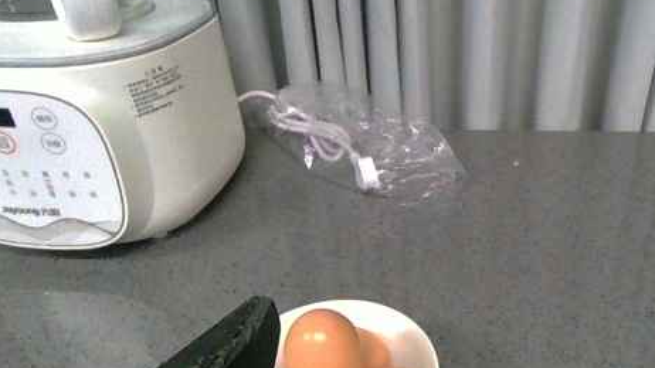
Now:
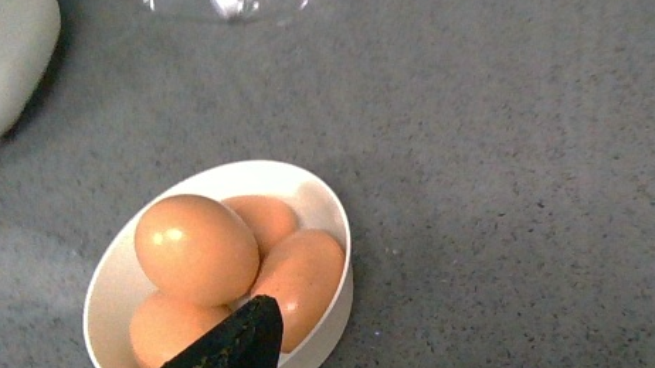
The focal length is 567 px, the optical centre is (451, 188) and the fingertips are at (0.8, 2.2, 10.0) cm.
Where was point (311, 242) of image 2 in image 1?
out of view
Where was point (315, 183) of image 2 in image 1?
[416, 332]
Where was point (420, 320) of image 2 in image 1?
out of view
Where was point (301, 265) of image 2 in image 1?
out of view
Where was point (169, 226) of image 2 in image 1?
[317, 330]
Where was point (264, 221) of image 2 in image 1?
[371, 351]
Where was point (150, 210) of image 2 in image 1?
[309, 312]
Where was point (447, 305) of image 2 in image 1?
out of view
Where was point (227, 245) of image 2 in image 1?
[347, 360]
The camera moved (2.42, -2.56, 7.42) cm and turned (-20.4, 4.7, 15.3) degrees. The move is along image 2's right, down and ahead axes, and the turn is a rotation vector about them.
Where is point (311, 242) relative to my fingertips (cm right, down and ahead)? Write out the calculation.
Match in image 1: out of view, so can't triangulate
Depth ≈ 24.8 cm
Right of the camera = (x − centre x) × depth ÷ focal length = (311 − 451) × 24.8 ÷ 567 = -6.1 cm
Down from the camera = (y − centre y) × depth ÷ focal length = (242 − 188) × 24.8 ÷ 567 = 2.4 cm
Offset = (right, down, depth) − fingertips = (-6.1, 2.4, 24.8) − (0.8, 2.2, 10.0) = (-6.9, 0.2, 14.8) cm
If I closed now, would that point be between the fingertips? no
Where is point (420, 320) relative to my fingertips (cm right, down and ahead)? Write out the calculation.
Match in image 1: out of view, so can't triangulate
Depth ≈ 26.3 cm
Right of the camera = (x − centre x) × depth ÷ focal length = (420 − 451) × 26.3 ÷ 567 = -1.4 cm
Down from the camera = (y − centre y) × depth ÷ focal length = (320 − 188) × 26.3 ÷ 567 = 6.1 cm
Offset = (right, down, depth) − fingertips = (-1.4, 6.1, 26.3) − (0.8, 2.2, 10.0) = (-2.2, 3.9, 16.3) cm
If I closed now, would that point be between the fingertips? no
